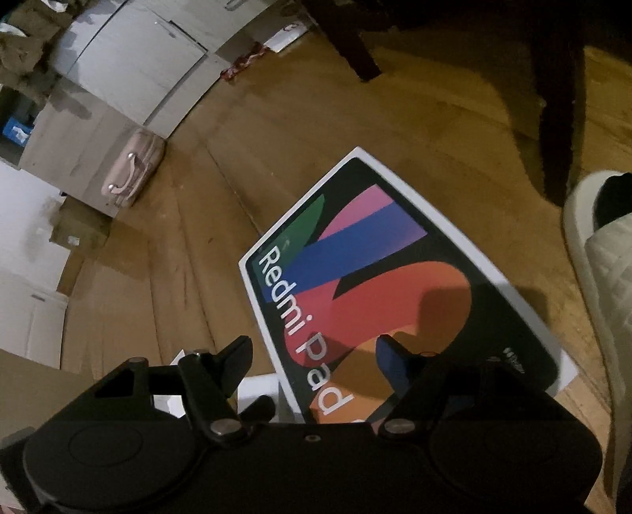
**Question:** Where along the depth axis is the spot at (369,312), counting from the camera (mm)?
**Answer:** 145 mm

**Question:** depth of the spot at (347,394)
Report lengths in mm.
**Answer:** 135 mm

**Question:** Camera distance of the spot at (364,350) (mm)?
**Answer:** 139 mm

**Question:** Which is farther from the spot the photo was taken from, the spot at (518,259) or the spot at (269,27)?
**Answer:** the spot at (269,27)

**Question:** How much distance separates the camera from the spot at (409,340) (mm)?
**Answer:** 127 mm

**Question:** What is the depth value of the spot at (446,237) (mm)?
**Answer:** 133 mm

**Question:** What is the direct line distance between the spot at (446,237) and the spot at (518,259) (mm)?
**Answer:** 46 mm

